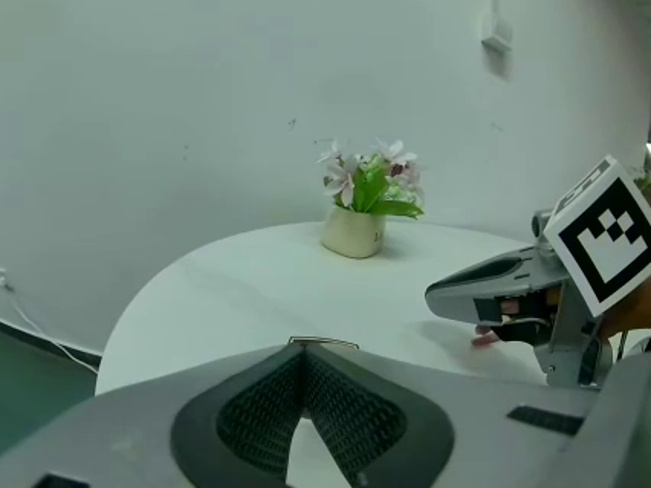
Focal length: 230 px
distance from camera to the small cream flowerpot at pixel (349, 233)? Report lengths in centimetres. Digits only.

36.7

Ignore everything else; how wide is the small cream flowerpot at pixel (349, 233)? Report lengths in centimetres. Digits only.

7.0

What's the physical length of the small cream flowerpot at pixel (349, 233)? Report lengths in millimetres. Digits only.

103

